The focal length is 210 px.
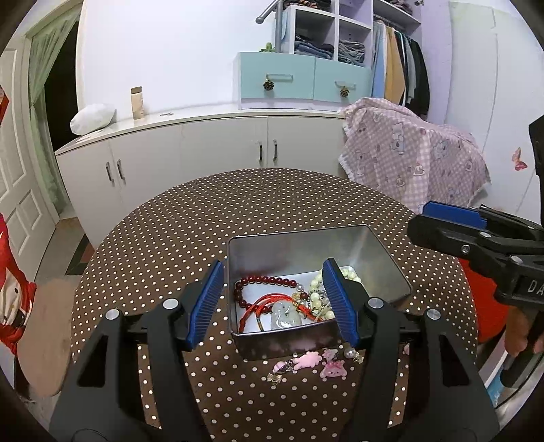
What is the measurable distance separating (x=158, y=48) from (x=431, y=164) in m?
1.549

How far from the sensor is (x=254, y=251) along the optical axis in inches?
7.71

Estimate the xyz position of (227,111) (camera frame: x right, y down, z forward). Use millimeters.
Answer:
(-203, -442, 852)

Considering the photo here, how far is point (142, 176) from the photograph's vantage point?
842 mm

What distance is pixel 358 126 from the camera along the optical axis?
36.62 inches

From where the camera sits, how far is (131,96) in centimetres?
86.8

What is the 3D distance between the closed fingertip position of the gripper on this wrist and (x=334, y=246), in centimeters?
10.2

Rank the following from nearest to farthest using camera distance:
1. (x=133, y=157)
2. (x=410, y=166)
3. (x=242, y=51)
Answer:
(x=410, y=166) < (x=133, y=157) < (x=242, y=51)

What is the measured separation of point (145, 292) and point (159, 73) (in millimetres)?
1309

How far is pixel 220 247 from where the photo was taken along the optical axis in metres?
0.262

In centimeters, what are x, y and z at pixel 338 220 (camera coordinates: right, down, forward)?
(10.1, 1.6, 31.5)

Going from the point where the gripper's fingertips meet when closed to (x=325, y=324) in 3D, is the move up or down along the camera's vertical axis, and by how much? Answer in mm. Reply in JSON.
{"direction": "down", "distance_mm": 40}

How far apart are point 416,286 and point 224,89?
132.4 cm

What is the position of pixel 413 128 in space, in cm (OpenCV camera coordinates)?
(53.9, -31.5, 63.4)

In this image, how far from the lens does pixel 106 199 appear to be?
2.720ft

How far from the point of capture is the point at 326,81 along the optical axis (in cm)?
90.7

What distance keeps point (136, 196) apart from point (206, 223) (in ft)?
2.694

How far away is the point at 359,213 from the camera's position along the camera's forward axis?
334mm

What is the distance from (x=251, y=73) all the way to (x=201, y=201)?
763mm

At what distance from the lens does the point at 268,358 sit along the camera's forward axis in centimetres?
14.7

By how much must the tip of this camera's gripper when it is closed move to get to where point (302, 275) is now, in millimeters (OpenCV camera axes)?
(33, 37, 94)

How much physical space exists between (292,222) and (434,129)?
811mm

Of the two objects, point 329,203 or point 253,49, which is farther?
point 253,49

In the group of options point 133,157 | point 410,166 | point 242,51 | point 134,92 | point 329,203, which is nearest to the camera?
point 329,203

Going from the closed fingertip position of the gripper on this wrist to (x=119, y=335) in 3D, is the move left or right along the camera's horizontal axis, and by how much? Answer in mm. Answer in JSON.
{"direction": "left", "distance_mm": 54}

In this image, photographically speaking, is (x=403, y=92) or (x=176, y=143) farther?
(x=403, y=92)
